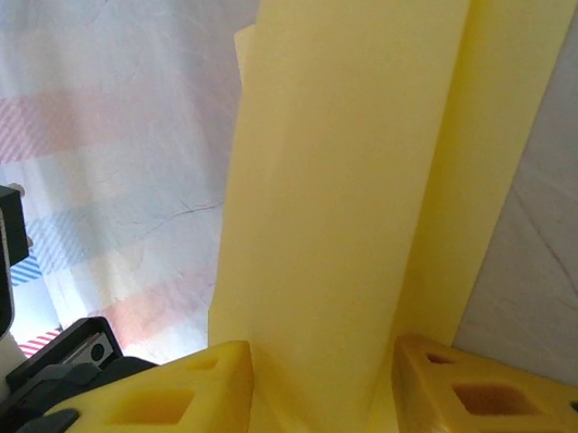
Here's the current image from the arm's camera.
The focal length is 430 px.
From the end effector fingertips to the yellow paper at (349, 61) it is six centimetres.
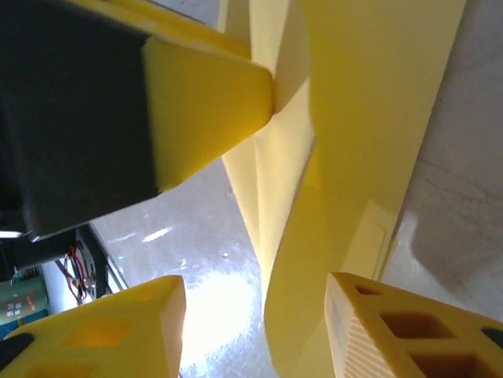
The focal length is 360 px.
From the end effector fingertips to the yellow paper at (378, 1) it is eight centimetres.
